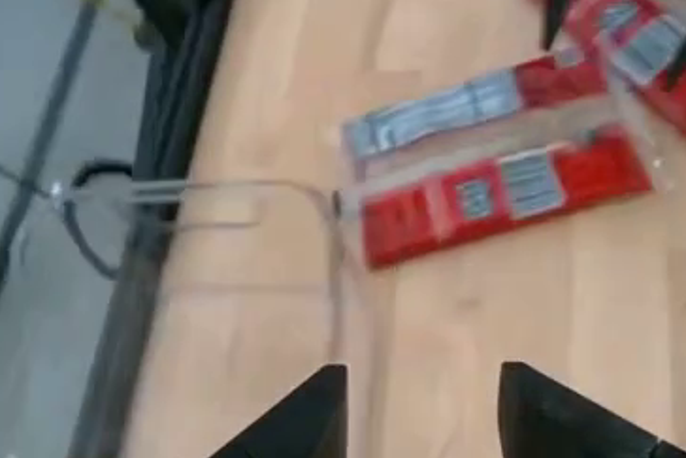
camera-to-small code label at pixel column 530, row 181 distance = 13.0 inches
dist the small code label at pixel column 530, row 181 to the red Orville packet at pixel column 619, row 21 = 4.5 inches
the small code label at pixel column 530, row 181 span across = 1.1 inches
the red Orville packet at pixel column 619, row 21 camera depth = 13.9 inches
